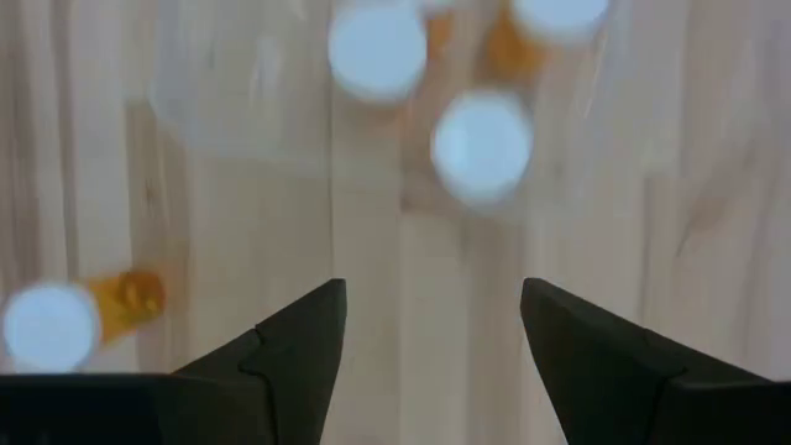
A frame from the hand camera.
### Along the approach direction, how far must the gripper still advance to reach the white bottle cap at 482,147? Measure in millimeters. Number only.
89

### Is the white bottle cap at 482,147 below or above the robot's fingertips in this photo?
above

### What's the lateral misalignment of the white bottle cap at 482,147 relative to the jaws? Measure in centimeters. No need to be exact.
3 to the right

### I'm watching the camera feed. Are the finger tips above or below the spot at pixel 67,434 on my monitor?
above

